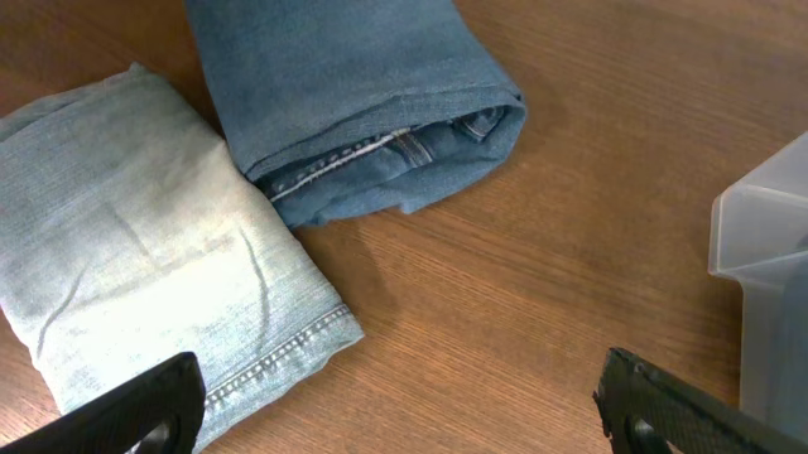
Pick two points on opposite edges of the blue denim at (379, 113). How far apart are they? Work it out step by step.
Real size ≈ 20.5 cm
Edge pixels: (219, 113), (524, 113)
Size in the image = 524 - 219 = 305 px
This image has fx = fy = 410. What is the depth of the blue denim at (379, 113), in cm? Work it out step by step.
Depth = focal length * real size / size in the image = 410 * 20.5 / 305 = 27.6 cm
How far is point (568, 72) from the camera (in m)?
0.333
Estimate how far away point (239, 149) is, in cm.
26.4
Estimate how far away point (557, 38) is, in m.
0.344
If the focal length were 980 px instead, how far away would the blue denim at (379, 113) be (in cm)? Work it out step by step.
Depth = focal length * real size / size in the image = 980 * 20.5 / 305 = 65.9 cm
